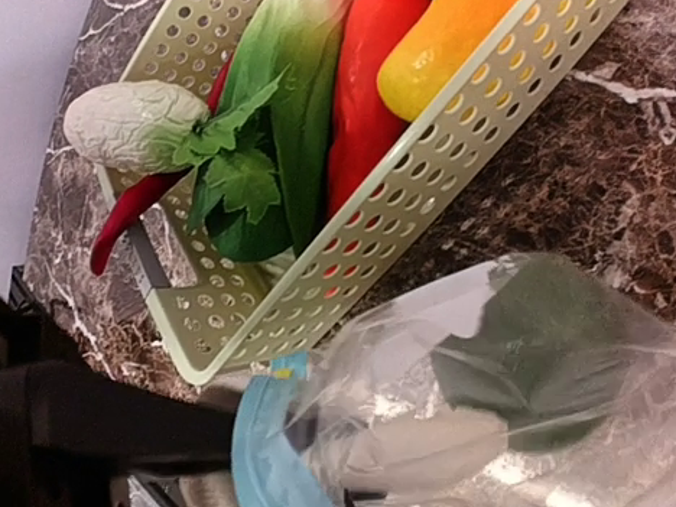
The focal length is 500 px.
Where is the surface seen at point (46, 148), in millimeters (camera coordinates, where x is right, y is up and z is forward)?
(-419, 153, 618)

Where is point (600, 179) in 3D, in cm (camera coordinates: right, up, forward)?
(11.8, 3.3, 20.1)

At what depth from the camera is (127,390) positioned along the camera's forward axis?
97mm

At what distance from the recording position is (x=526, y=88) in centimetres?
19.4

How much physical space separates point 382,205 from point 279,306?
62mm

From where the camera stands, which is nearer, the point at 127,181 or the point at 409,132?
the point at 409,132

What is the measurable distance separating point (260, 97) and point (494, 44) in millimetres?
102

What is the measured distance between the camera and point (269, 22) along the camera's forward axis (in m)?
0.239

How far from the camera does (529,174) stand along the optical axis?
221 millimetres

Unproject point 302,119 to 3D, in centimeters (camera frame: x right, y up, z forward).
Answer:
(-1.7, 6.5, 23.4)

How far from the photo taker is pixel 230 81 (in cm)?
24.4

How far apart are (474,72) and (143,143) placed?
0.162m

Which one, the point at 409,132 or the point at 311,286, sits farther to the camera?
the point at 311,286

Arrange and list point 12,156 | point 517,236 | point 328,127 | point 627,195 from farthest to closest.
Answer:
point 12,156 > point 328,127 > point 517,236 > point 627,195

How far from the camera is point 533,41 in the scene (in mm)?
168

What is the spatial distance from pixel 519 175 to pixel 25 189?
66.9cm

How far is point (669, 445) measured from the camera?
166 mm

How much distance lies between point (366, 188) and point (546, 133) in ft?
0.341

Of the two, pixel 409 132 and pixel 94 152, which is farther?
pixel 94 152

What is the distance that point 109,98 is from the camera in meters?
0.249

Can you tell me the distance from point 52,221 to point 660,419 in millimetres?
633

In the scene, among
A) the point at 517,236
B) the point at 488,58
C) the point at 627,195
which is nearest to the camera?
the point at 488,58

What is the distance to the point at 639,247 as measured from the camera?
0.188 m
